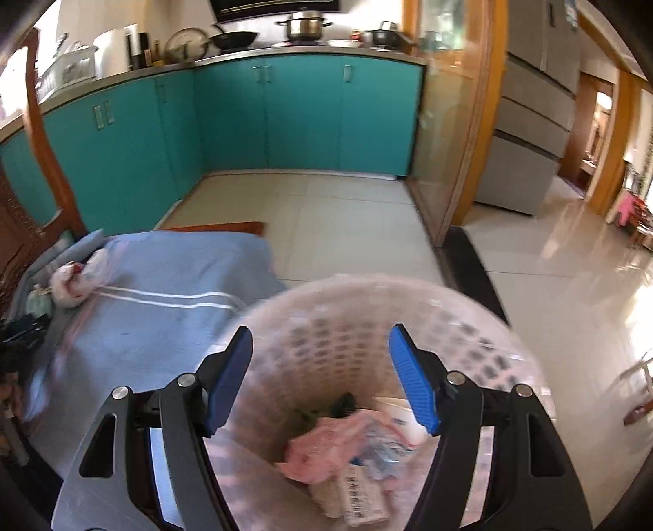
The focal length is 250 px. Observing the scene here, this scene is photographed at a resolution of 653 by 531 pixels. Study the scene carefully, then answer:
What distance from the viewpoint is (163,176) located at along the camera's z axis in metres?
1.010

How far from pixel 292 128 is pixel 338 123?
0.844 feet

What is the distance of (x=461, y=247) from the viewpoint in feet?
3.327

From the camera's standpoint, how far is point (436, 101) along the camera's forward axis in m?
0.915

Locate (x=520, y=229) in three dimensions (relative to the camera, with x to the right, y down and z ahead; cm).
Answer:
(124.3, -22.4, 121.3)

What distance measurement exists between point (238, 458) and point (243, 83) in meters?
1.527

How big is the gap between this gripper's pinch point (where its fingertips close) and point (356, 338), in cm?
11.8

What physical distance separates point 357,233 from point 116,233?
1032 mm

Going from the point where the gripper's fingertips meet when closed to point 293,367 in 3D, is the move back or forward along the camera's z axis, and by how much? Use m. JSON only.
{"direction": "forward", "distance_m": 0.094}

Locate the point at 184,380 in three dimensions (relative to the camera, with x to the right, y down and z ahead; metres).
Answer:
(-0.046, 0.038, 0.068)

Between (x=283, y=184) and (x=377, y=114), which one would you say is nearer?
(x=377, y=114)

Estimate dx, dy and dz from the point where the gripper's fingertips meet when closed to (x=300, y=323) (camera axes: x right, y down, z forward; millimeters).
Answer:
(-19, 10, 68)

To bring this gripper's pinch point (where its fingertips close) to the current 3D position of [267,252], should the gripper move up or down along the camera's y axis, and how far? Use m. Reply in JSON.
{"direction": "up", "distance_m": 0.052}

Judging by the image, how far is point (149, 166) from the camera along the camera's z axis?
0.880 m

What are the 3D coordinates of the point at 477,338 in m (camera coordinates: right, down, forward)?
(0.143, 0.067, 0.194)

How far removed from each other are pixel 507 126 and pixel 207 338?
159.2cm

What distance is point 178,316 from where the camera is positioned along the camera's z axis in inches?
9.06

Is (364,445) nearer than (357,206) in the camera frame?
Yes

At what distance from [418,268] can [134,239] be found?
923 mm

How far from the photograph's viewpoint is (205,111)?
1170 millimetres

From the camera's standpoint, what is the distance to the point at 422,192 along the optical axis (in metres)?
1.193

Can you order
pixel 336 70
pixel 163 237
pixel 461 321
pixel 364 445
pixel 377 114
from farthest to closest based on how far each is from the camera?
pixel 377 114 > pixel 336 70 > pixel 163 237 > pixel 364 445 > pixel 461 321

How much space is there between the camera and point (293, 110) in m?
1.194

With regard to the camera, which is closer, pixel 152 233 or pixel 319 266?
pixel 152 233

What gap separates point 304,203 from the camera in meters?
1.242

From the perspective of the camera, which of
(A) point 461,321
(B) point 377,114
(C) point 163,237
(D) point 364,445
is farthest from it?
(B) point 377,114

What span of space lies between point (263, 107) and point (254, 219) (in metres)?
0.668
